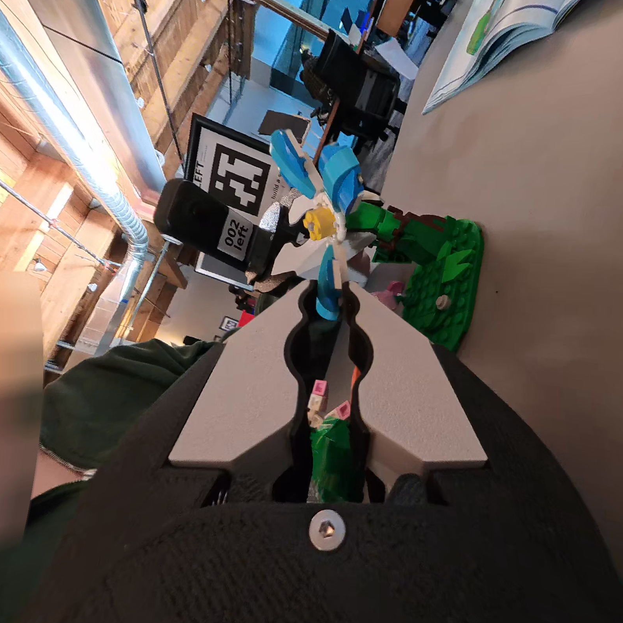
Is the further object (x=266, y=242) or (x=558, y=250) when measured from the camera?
(x=266, y=242)

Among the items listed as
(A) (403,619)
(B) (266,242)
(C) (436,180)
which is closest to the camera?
(A) (403,619)

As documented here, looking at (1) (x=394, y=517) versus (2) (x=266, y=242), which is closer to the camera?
(1) (x=394, y=517)

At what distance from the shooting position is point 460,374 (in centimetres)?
8.2

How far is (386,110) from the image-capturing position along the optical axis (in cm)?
242.7

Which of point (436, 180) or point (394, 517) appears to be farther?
point (436, 180)

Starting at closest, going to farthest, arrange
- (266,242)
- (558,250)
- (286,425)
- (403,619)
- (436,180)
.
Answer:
(403,619)
(286,425)
(558,250)
(436,180)
(266,242)

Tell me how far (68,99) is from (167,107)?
2583 millimetres

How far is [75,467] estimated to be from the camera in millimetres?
363

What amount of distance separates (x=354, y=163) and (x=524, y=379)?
10.0 cm

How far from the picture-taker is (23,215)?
339.0 centimetres

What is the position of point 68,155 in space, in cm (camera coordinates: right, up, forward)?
(-207.4, 134.7, 286.8)

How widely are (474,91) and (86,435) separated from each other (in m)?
0.521

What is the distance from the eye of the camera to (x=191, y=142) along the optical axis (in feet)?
2.813

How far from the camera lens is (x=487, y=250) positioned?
5.92 inches

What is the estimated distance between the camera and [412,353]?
0.090 m

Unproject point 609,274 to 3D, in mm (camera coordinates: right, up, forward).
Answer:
(90, 11, 89)

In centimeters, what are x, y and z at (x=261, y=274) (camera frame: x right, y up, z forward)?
(-4.1, 3.1, 26.7)

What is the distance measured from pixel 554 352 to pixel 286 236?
21.1cm

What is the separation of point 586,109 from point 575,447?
0.130 metres

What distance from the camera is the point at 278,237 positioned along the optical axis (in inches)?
10.43

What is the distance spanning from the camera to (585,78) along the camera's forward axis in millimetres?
127

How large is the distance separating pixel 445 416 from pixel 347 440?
74 millimetres
